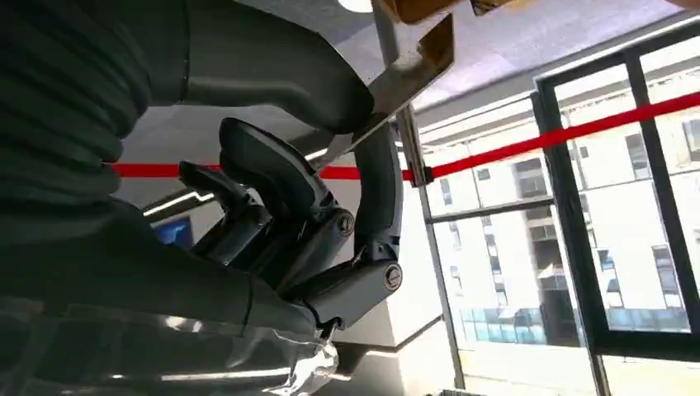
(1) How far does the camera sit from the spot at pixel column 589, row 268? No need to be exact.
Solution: Approx. 2.5 metres.
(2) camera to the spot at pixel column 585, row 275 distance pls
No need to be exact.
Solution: Approx. 2.5 metres.
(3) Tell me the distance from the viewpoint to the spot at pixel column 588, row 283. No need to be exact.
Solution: Approx. 2.5 metres.
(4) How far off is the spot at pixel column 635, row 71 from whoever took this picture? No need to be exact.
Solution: Approx. 2.1 metres.
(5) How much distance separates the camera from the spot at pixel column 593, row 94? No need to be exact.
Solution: Approx. 2.3 metres.
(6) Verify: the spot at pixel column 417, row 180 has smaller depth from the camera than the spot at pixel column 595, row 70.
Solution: Yes.
